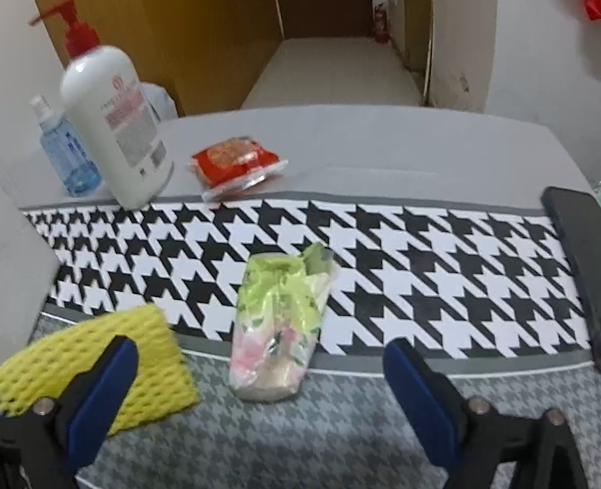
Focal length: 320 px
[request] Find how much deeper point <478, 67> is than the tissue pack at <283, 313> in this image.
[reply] Approximately 31.4 inches.
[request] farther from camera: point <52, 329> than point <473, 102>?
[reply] No.
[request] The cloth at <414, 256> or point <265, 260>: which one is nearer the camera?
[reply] Point <265, 260>.
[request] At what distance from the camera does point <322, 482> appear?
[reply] Approximately 4.8 inches.
